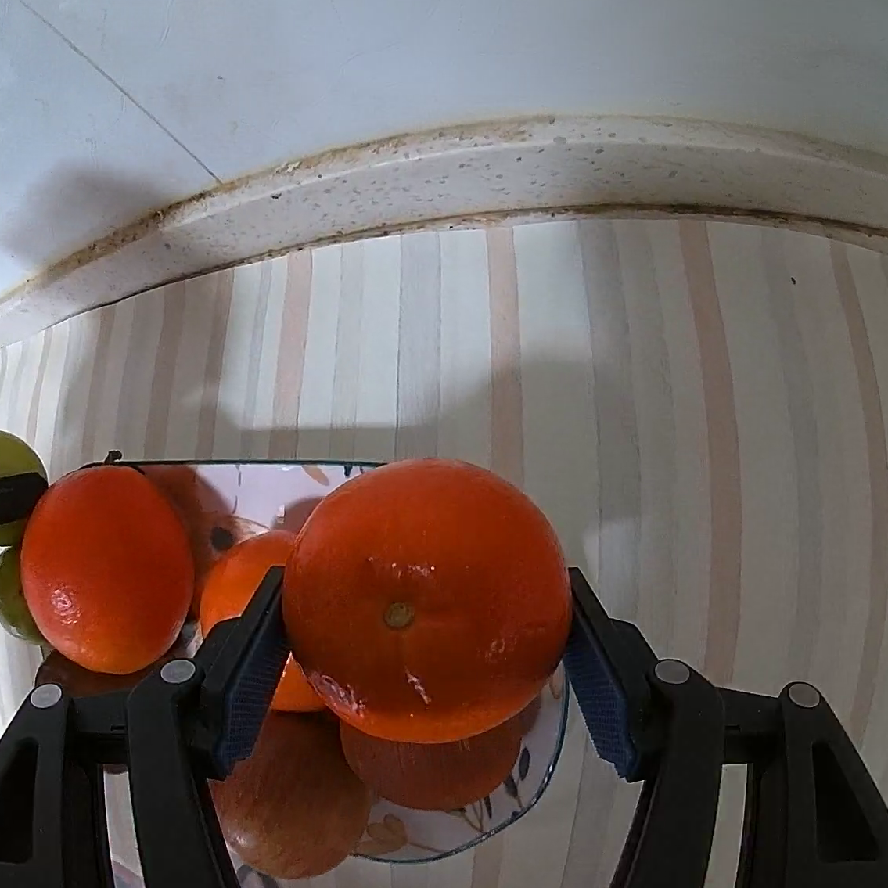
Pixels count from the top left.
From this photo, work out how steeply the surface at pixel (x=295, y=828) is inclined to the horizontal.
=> Roughly 37°.
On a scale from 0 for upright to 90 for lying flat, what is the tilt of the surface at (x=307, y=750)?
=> Roughly 29°.
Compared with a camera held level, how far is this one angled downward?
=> Roughly 75°.
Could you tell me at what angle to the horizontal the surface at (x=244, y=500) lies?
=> Roughly 38°.
